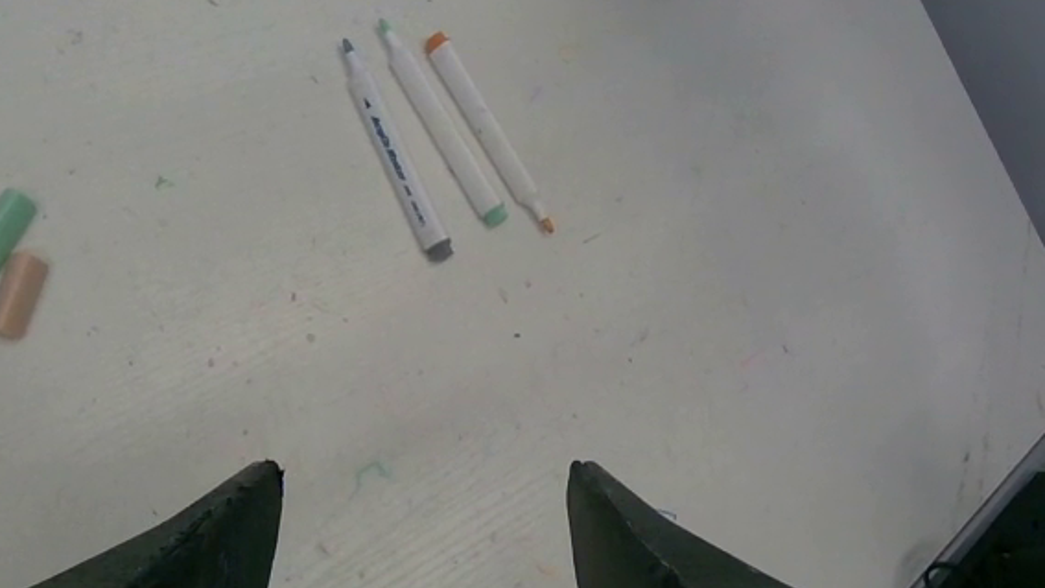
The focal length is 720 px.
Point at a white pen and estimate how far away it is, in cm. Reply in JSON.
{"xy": [457, 155], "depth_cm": 34.4}
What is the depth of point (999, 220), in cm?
54.2
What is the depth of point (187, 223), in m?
0.29
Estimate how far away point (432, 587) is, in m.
0.31
